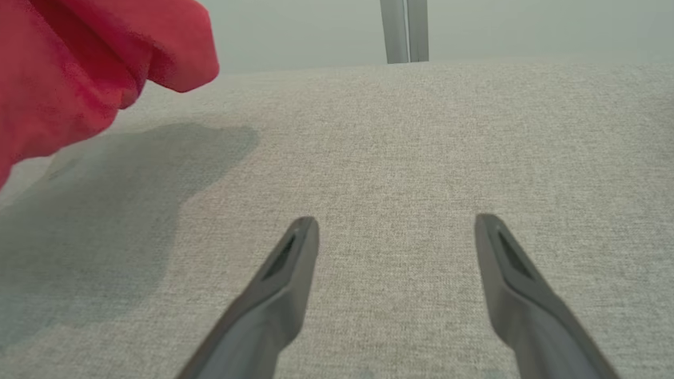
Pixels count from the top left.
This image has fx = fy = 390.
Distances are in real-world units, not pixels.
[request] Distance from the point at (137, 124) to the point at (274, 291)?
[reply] 12.4 inches
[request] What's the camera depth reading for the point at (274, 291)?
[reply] 3.2 inches
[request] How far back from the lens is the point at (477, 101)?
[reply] 11.1 inches
